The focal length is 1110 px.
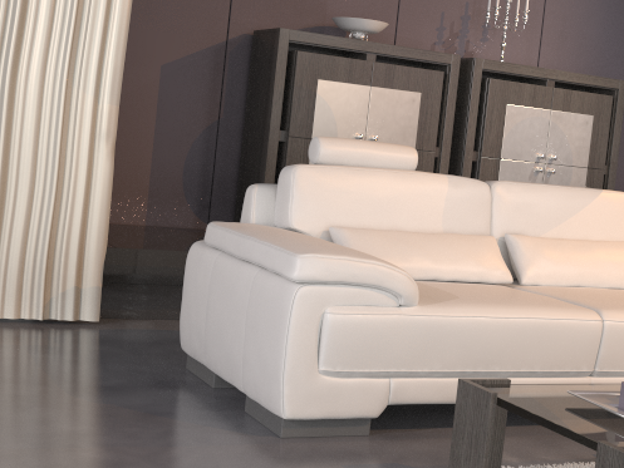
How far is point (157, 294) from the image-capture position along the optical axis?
480 centimetres

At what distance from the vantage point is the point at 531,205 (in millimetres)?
4175

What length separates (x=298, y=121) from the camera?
5618mm

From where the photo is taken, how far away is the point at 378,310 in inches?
125

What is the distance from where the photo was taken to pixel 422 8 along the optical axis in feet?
20.7

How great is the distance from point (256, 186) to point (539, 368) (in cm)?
116

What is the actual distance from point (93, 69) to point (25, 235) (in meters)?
0.70

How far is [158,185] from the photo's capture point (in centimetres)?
579

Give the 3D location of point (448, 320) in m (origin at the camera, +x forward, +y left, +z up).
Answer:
(3.27, -0.40, -0.25)

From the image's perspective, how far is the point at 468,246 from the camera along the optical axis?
392 cm

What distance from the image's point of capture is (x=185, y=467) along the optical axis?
281 centimetres

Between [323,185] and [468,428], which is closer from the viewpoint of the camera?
[468,428]

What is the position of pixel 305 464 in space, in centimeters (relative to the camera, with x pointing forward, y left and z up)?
(293, 2, -60)

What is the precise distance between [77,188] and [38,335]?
23.9 inches

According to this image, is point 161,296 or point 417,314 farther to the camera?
point 161,296

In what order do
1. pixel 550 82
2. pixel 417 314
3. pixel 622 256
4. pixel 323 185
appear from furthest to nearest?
pixel 550 82 → pixel 622 256 → pixel 323 185 → pixel 417 314

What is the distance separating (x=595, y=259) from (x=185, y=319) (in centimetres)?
155

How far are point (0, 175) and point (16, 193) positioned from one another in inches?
4.1

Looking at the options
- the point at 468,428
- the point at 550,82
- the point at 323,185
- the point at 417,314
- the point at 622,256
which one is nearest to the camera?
the point at 468,428

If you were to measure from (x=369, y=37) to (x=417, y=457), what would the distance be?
3.53 meters

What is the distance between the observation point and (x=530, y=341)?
134 inches

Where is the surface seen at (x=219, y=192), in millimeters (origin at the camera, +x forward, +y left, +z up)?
(5928, 493, 222)

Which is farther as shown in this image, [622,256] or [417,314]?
[622,256]
